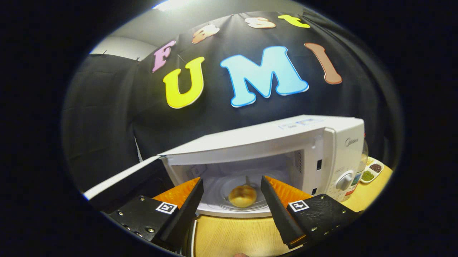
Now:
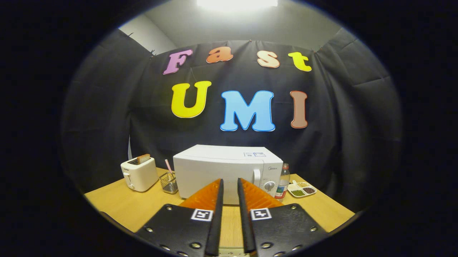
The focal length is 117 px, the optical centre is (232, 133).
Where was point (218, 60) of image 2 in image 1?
[204, 37]
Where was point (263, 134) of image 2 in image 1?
[296, 98]
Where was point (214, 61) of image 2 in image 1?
[201, 39]
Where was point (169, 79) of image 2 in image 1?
[159, 74]
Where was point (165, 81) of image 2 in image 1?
[156, 78]
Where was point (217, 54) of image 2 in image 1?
[201, 33]
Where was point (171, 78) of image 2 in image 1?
[160, 72]
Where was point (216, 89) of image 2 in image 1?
[212, 61]
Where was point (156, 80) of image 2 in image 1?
[146, 80]
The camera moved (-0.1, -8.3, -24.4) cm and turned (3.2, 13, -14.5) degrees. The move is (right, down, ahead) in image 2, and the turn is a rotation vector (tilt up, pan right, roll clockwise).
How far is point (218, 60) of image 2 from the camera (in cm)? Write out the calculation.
Same point in image 1: (204, 37)
Lens distortion: too large to triangulate
Depth ~ 75.5 cm
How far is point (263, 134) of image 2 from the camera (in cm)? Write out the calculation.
Same point in image 1: (296, 98)
Lens distortion: too large to triangulate
Depth ~ 71.5 cm
